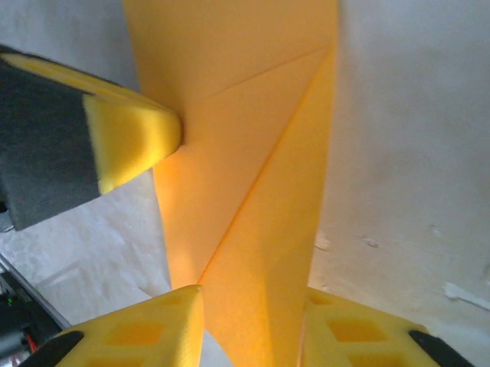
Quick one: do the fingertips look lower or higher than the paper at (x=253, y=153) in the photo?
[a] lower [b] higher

a

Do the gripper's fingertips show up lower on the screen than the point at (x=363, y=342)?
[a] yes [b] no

b

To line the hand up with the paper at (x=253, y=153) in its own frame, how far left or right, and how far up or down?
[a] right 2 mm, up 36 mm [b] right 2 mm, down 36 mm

a

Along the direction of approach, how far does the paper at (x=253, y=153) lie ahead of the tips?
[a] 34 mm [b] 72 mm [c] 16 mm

a

